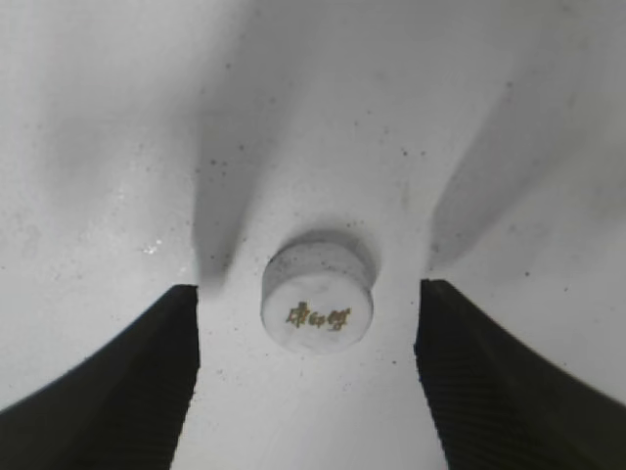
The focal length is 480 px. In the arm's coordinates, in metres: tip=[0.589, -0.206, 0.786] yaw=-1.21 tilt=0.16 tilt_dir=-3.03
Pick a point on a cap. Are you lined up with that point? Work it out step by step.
Cap: at (317, 299)
Going straight down, the gripper lands at: (310, 318)
Offset right in the image ~ 0.001 m
Offset up in the image ~ 0.008 m
Image right, in the arm's axes = (cos(yaw), sin(yaw)) = (cos(-1.21), sin(-1.21)) = (0.353, -0.936)
Image up, in the arm's axes = (-sin(yaw), cos(yaw)) = (0.936, 0.353)
Move = offset right * image right + offset up * image up = 0.001 * (0.353, -0.936) + 0.008 * (0.936, 0.353) = (0.008, 0.002) m
Target = tip + move = (0.589, -0.206) + (0.008, 0.002) = (0.597, -0.204) m
Length of the move = sqrt(0.008**2 + 0.002**2) = 0.008 m
Lined up (within 0.02 m)? 0.008 < 0.02, so yes
